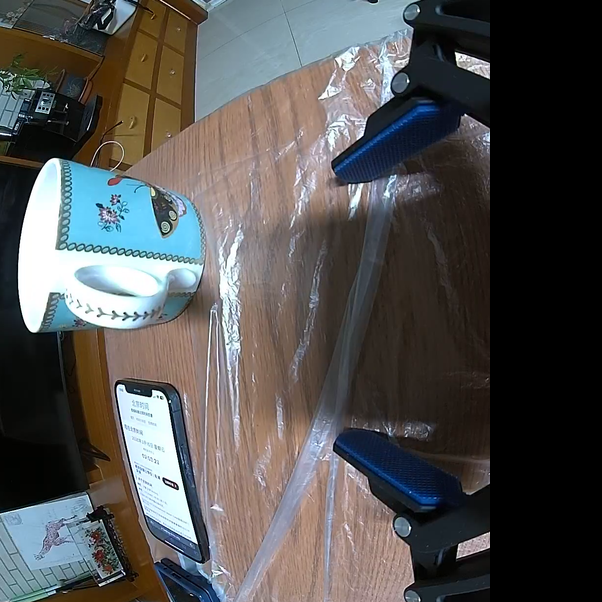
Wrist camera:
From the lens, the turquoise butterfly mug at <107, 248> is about 4 inches away.
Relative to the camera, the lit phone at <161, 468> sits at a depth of 7 inches.
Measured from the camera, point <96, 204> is 4 inches away.
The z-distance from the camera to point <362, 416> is 4 inches.
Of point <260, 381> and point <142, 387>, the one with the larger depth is point <142, 387>.
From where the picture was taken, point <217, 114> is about 6 inches away.
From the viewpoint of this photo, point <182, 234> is 6 inches away.
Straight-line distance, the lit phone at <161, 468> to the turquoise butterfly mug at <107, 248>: 6 inches.
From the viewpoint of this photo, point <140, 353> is 8 inches away.
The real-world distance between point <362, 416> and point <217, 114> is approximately 7 inches.
